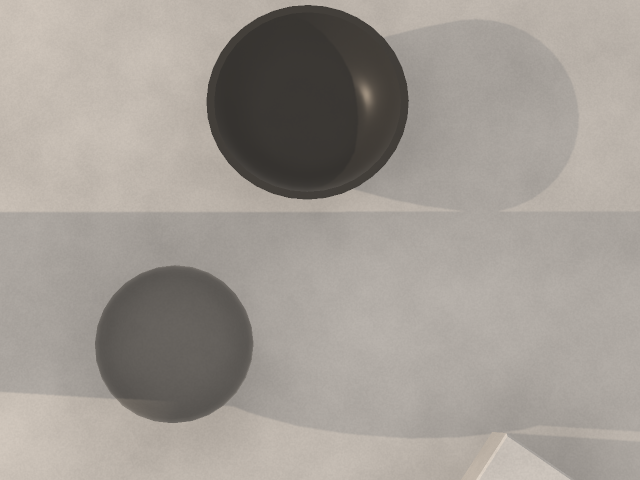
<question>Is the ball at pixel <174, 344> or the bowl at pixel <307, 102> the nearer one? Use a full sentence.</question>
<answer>Looking at the ball at pixel <174, 344> and the bowl at pixel <307, 102>, the camera sits closer to the ball.</answer>
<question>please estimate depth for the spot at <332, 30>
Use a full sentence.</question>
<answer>The camera sees the spot at <332, 30> at a depth of 40.2 cm.</answer>
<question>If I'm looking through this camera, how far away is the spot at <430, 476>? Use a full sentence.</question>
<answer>In camera coordinates, the spot at <430, 476> has a depth of 39.0 cm.</answer>
